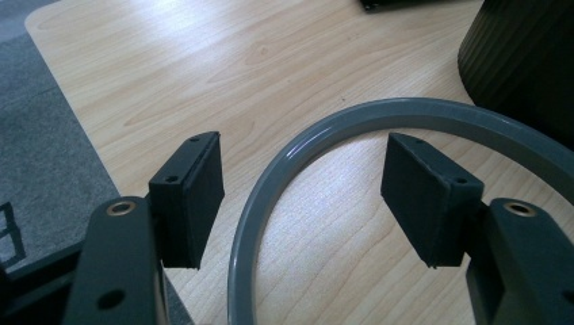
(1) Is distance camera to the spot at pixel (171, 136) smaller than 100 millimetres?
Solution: no
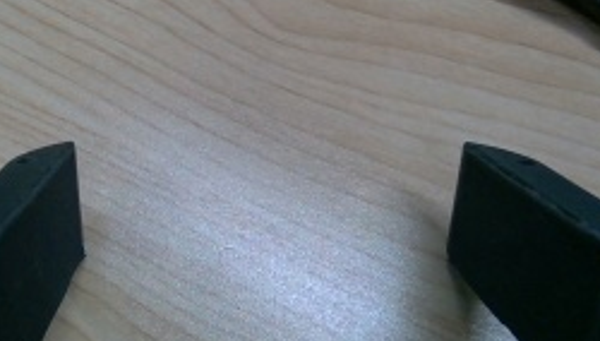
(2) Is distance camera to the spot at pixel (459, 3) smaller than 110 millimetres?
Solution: no
